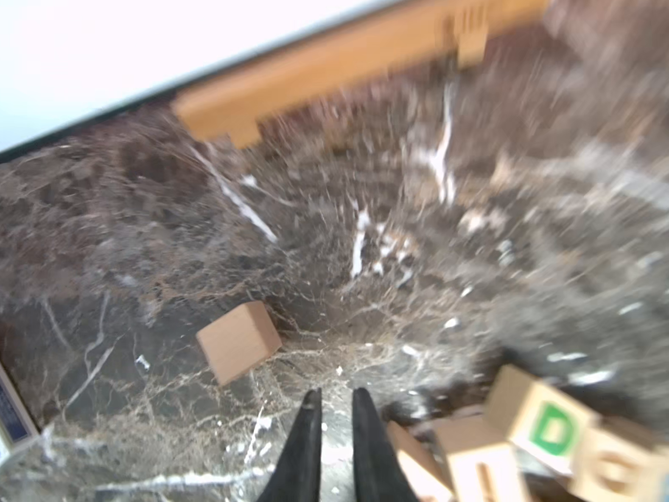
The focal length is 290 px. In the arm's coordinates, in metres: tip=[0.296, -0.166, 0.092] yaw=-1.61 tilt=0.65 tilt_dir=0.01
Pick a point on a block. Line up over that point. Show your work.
Block: at (239, 340)
Where the gripper would land: (337, 354)
Offset right in the picture ≈ -0.051 m
Offset up in the picture ≈ 0.012 m
Picture right, in the arm's axes = (cos(yaw), sin(yaw)) = (cos(-1.61), sin(-1.61)) = (-0.039, -0.999)
Picture up, in the arm's axes = (-sin(yaw), cos(yaw)) = (0.999, -0.039)
Move = offset right * picture right + offset up * picture up = -0.051 * (-0.039, -0.999) + 0.012 * (0.999, -0.039) = (0.014, 0.050) m
New position = tip + move = (0.296, -0.166) + (0.014, 0.050) = (0.310, -0.116) m
Distance to move = sqrt(0.014^2 + 0.050^2) = 0.052 m
Lined up before the move (within 0.02 m)? 0.052 >= 0.02, so no
